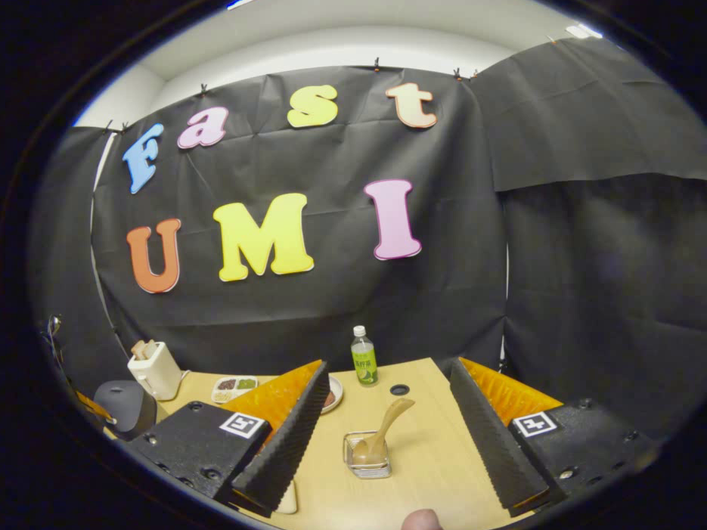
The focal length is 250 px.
Of the spot at pixel (x=312, y=243) and the green bottle at (x=364, y=357), the one in front from the camera's view is the green bottle at (x=364, y=357).
As the crow flies, the green bottle at (x=364, y=357) to the spot at pixel (x=472, y=367) is 0.545 m.
The depth of the spot at pixel (x=439, y=319) is 0.907 m.
The straight-line distance between the spot at pixel (x=482, y=339) and the spot at pixel (x=441, y=434) is 0.680 m.
From the look of it, the spot at pixel (x=482, y=339) is 0.927 m from the camera.
Along the camera's viewing axis, the spot at pixel (x=472, y=367) is 0.116 m out.
Measured from the camera, the spot at pixel (x=437, y=317) is 0.905 m away.
Along the camera's viewing axis, the spot at pixel (x=441, y=434) is 0.375 m out.
